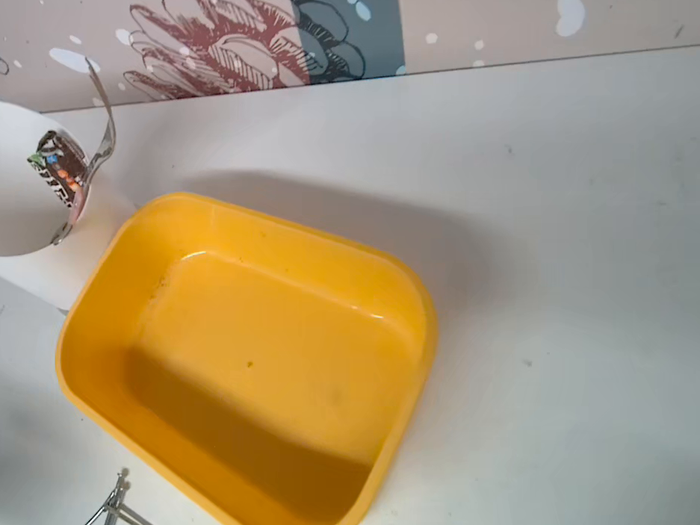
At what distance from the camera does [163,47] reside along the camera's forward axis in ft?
1.581

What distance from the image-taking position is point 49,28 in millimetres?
479

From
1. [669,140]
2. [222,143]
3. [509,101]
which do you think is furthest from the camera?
[222,143]

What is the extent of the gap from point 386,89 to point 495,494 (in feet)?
0.971

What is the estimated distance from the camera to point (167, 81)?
51.5 cm

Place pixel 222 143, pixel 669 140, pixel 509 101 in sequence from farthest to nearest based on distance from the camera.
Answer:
pixel 222 143 > pixel 509 101 > pixel 669 140

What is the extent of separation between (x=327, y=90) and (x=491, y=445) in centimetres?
29.8

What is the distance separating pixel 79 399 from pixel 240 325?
12.6cm

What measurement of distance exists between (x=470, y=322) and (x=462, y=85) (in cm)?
18.4

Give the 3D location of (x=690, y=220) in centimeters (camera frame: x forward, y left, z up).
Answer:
(35.1, -18.2, 2.1)

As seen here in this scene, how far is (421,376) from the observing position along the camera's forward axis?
277mm

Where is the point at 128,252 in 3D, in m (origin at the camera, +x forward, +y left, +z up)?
(0.359, 0.170, 0.008)

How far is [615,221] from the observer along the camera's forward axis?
35.9 centimetres

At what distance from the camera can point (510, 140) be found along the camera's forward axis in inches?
15.77

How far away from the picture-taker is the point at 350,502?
0.997 feet

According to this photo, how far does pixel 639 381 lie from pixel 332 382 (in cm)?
15.9

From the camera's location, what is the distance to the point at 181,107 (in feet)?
1.640

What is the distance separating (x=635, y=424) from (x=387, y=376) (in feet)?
0.400

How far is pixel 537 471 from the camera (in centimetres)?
30.2

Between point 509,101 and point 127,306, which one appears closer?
point 127,306

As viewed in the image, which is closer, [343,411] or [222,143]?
[343,411]

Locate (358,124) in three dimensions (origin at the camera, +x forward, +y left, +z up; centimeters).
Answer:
(43.7, -0.2, 10.6)

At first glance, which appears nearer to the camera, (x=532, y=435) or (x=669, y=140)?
(x=532, y=435)
